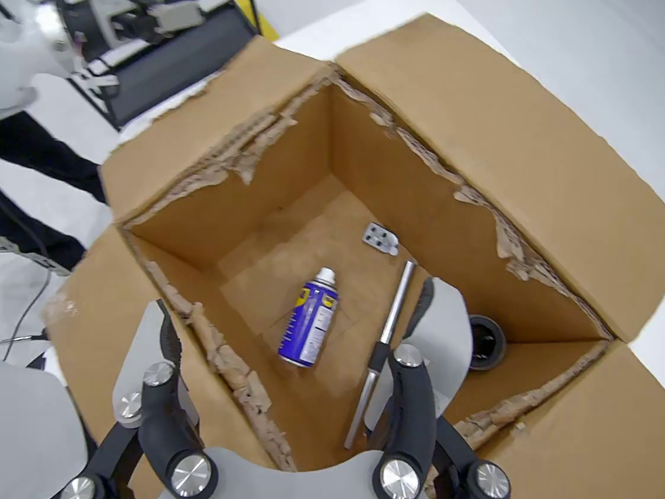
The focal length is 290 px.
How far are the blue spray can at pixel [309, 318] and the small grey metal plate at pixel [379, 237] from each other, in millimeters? 132 millimeters
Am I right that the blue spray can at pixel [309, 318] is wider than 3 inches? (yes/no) no
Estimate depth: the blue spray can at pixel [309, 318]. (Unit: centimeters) 31.6 centimeters
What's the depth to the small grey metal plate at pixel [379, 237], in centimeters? 34.9 centimeters
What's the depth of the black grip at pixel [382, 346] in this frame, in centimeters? 32.8 centimeters
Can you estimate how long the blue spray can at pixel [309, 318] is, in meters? 0.115 meters
